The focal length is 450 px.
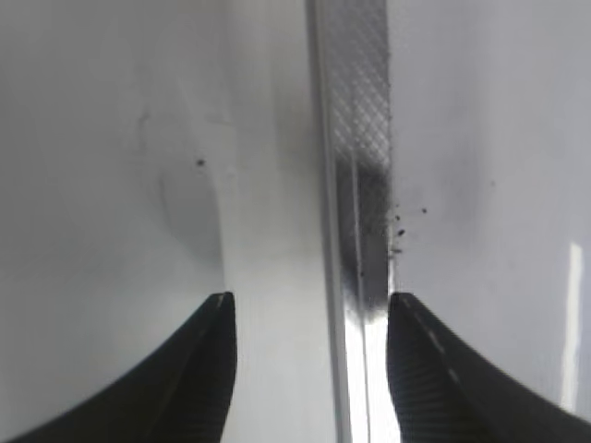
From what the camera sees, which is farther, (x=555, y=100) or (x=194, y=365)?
(x=555, y=100)

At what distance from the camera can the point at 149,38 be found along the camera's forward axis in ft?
0.39

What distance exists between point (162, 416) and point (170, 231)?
0.234ft

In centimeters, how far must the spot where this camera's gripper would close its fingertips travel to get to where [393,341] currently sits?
2.4

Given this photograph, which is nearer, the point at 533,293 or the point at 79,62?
the point at 79,62

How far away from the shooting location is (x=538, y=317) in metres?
0.14

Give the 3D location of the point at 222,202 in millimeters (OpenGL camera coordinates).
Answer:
(-21, 1, -132)

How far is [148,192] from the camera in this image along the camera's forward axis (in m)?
0.13

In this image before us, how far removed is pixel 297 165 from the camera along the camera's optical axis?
0.428ft

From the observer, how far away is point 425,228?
134 mm

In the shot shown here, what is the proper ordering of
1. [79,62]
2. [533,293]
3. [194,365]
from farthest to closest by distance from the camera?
[533,293], [79,62], [194,365]

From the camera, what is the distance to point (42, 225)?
13.0cm

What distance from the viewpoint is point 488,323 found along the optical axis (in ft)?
0.47

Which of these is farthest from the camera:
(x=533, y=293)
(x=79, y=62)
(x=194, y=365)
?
(x=533, y=293)

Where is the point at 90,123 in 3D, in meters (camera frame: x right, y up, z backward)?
(-0.056, 0.023, -0.124)

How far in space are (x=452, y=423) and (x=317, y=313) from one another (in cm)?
7.3

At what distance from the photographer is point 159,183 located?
0.13 meters

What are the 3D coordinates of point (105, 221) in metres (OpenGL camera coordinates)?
(-0.054, -0.004, -0.130)

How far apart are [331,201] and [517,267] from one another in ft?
0.20

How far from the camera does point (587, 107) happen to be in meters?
0.13

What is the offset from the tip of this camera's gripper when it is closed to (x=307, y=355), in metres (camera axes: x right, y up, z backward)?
(0.001, -0.013, -0.026)

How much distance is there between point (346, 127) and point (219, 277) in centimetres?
5.8

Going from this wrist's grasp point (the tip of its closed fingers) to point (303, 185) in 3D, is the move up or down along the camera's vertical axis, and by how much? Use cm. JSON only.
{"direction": "up", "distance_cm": 4.1}

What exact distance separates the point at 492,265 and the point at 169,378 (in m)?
0.10

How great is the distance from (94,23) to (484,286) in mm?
133

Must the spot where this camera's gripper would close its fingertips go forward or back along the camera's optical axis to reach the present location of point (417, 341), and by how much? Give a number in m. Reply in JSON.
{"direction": "back", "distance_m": 0.029}

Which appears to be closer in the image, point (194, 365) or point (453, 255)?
point (194, 365)
